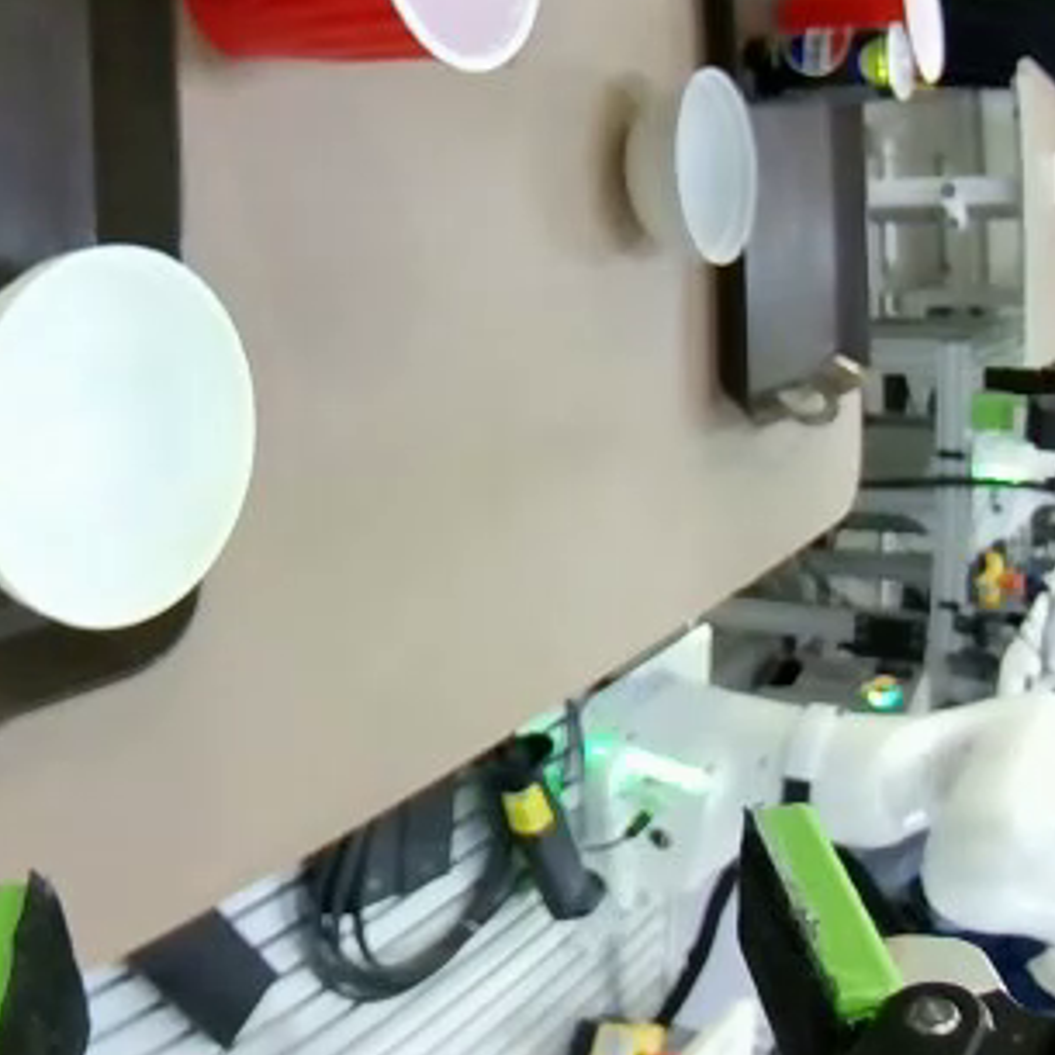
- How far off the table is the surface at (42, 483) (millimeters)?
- 47 millimeters
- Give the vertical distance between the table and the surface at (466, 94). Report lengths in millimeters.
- 0 millimeters
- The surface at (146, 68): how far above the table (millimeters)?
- 20 millimeters
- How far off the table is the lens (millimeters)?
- 341 millimeters
